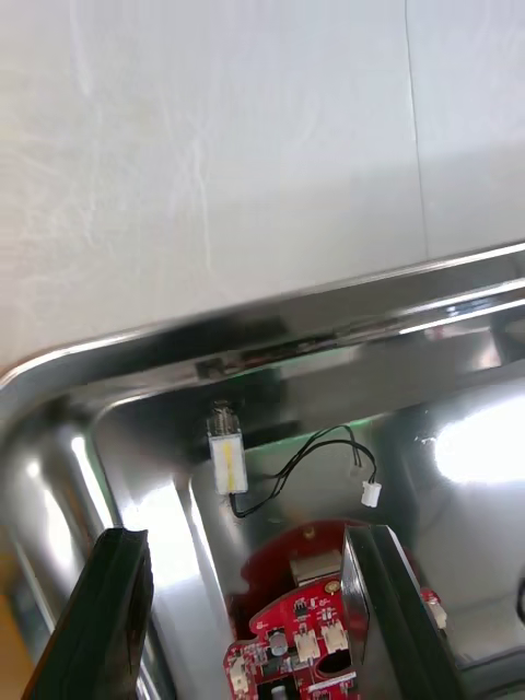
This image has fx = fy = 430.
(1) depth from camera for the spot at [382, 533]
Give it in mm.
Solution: 95
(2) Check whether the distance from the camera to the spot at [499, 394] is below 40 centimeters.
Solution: Yes
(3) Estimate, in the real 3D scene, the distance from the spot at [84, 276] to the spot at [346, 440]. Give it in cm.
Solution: 10.9
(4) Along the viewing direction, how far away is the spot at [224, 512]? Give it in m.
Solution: 0.162
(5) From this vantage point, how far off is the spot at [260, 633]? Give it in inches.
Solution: 6.3
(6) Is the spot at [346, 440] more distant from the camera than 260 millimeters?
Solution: No
